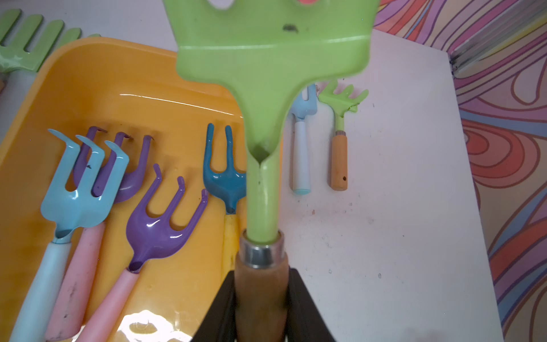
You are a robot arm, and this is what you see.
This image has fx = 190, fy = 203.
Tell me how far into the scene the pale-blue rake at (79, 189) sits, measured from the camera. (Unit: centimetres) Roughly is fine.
20
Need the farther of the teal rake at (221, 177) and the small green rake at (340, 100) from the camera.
small green rake
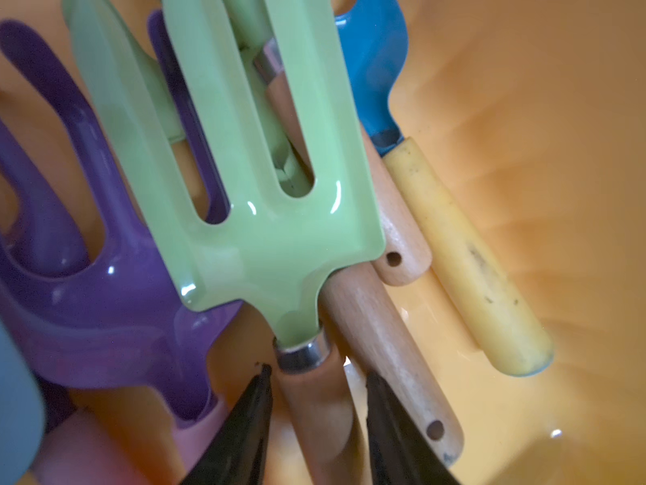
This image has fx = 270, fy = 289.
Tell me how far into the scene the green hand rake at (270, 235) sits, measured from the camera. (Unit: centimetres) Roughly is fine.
8
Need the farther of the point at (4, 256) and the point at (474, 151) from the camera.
point at (474, 151)
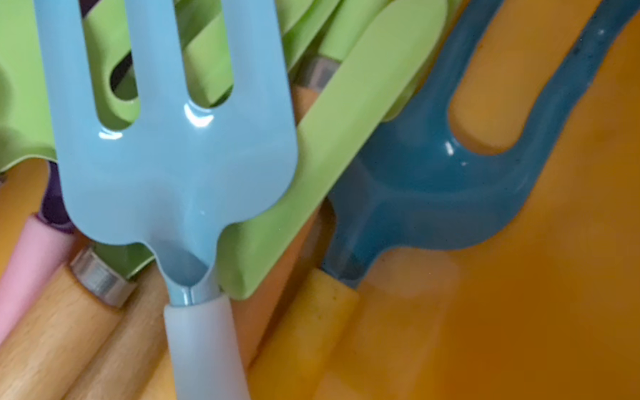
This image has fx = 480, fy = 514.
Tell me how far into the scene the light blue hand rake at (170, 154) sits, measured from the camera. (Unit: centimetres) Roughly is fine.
13
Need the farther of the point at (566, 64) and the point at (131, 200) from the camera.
point at (566, 64)
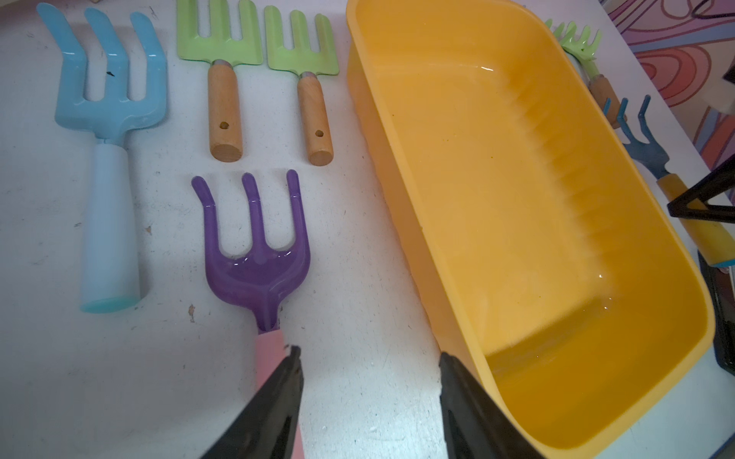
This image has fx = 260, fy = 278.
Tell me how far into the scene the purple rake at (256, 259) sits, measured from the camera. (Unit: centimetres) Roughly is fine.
18
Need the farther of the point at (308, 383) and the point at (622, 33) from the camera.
point at (622, 33)
